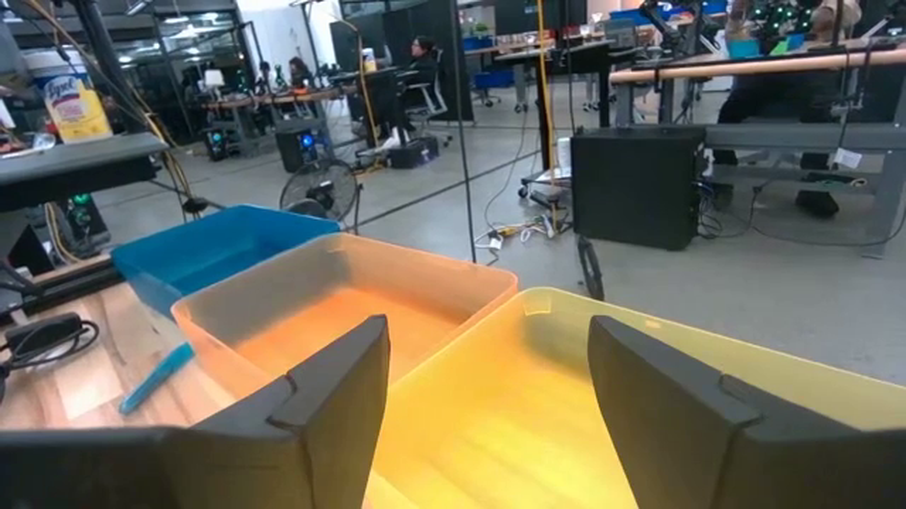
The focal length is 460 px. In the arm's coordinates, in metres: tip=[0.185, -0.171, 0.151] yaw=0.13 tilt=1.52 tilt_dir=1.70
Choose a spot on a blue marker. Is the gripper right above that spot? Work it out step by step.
Blue marker: at (180, 355)
Where the gripper would land: below the picture
Gap right in the picture ≈ -0.291 m
Gap up in the picture ≈ 0.272 m
Picture right, in the arm's axes = (cos(yaw), sin(yaw)) = (cos(0.13), sin(0.13)) = (0.992, 0.130)
Picture up, in the arm's axes = (-sin(yaw), cos(yaw)) = (-0.130, 0.992)
Move = gap right × picture right + gap up × picture up = -0.291 × (0.992, 0.130) + 0.272 × (-0.130, 0.992) = (-0.324, 0.232) m
Goal = tip + move = (0.185, -0.171) + (-0.324, 0.232) = (-0.139, 0.061) m
Distance to move = √((-0.324)² + 0.232²) = 0.398 m
Lined up (within 0.02 m)? 0.398 ≥ 0.02, so no
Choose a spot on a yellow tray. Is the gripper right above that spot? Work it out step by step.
Yellow tray: at (496, 439)
Where the gripper would land: below the picture
Gap right in the picture ≈ -0.001 m
Gap up in the picture ≈ 0.134 m
Picture right, in the arm's axes = (cos(yaw), sin(yaw)) = (cos(0.13), sin(0.13)) = (0.992, 0.130)
Picture up, in the arm's axes = (-sin(yaw), cos(yaw)) = (-0.130, 0.992)
Move = gap right × picture right + gap up × picture up = -0.001 × (0.992, 0.130) + 0.134 × (-0.130, 0.992) = (-0.018, 0.133) m
Goal = tip + move = (0.185, -0.171) + (-0.018, 0.133) = (0.167, -0.038) m
Distance to move = √((-0.018)² + 0.133²) = 0.134 m
Lined up (within 0.02 m)? 0.134 ≥ 0.02, so no
